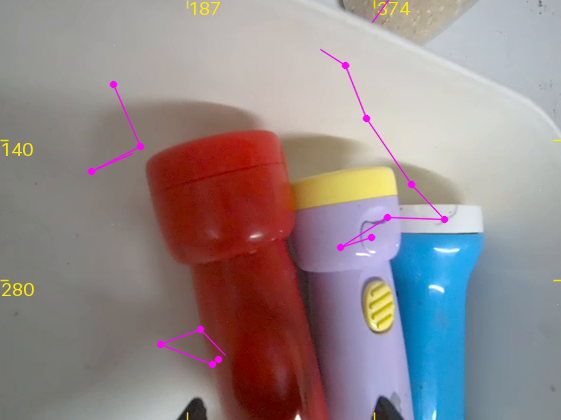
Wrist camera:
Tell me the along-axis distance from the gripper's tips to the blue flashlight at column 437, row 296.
5 cm
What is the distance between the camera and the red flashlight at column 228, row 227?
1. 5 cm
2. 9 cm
2. 9 cm
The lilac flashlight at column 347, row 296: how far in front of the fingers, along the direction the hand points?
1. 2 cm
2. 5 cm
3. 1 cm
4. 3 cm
4. 3 cm
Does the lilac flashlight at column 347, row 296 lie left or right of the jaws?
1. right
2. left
1. right
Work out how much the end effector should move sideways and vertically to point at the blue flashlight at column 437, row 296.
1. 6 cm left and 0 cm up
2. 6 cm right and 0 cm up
2. 6 cm right and 0 cm up
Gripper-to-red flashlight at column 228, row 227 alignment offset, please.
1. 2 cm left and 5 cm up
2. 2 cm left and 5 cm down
1. 2 cm left and 5 cm up
